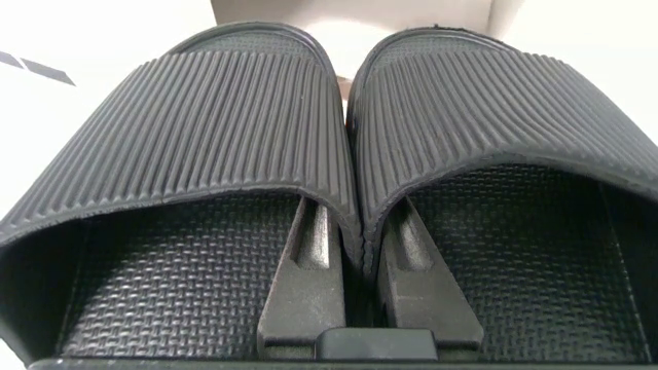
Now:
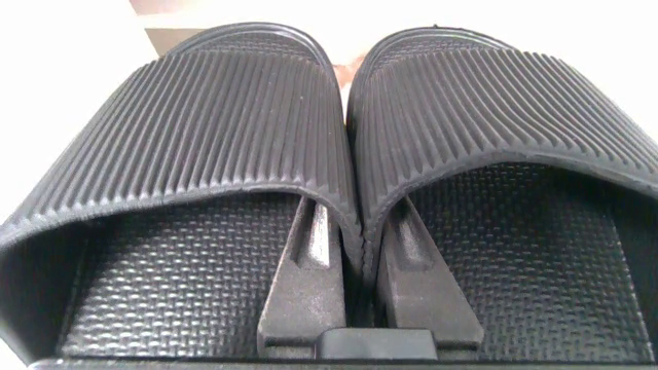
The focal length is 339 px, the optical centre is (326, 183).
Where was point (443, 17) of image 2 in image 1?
hidden
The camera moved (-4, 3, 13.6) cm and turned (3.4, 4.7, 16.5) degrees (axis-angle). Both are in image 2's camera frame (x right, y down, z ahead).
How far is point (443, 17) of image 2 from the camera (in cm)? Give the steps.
Same point in image 1: hidden, so can't triangulate
Estimated depth ≈ 29.7 cm
